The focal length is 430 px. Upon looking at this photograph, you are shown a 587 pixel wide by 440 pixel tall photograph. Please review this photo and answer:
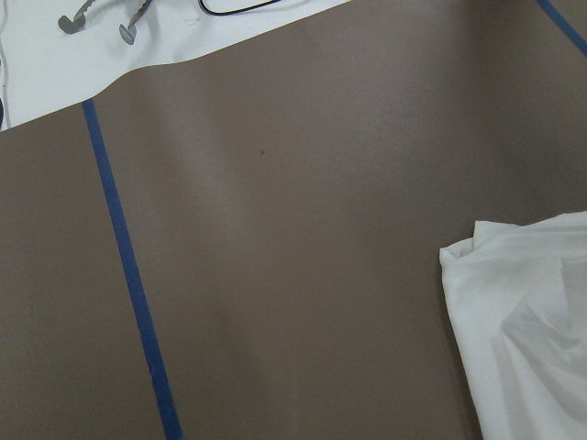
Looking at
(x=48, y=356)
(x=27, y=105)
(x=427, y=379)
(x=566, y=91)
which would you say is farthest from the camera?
(x=27, y=105)

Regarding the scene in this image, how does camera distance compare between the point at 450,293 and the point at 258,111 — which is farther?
the point at 258,111

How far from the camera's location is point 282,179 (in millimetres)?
323

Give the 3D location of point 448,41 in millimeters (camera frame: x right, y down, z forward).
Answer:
(131, -154, 362)

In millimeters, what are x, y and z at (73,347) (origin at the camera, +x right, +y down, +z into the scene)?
(-148, 84, 286)

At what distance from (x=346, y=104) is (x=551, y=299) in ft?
0.668

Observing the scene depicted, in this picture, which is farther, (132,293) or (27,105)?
(27,105)

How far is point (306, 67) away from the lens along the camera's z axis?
14.31 inches

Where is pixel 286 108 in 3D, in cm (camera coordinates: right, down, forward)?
(-0.6, -9.3, 34.9)

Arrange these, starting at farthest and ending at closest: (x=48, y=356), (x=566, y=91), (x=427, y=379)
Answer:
(x=566, y=91) > (x=48, y=356) > (x=427, y=379)

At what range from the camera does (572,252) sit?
28.2cm

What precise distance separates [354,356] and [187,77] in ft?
0.872

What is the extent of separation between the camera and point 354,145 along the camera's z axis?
1.083ft

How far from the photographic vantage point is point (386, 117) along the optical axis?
13.28 inches

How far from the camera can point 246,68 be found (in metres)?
0.368

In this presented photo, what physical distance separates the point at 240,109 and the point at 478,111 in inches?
7.43

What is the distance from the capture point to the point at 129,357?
11.03 inches

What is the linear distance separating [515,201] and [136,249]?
0.896ft

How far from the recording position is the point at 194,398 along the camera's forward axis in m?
0.267

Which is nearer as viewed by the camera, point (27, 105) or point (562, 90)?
point (562, 90)

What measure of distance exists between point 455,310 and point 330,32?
0.842ft

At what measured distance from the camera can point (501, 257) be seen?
0.934ft

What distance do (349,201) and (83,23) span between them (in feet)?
1.523
